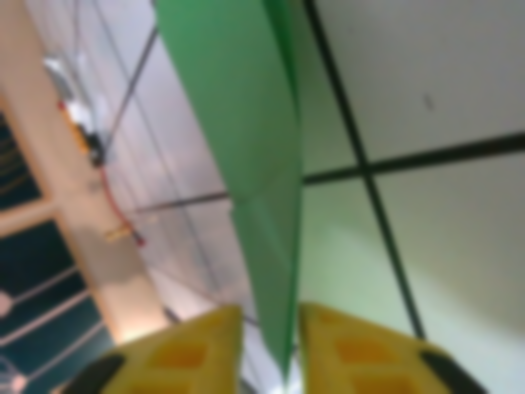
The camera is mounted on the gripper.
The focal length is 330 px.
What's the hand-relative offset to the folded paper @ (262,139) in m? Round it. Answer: left 0.00, up 0.03, forward 0.06
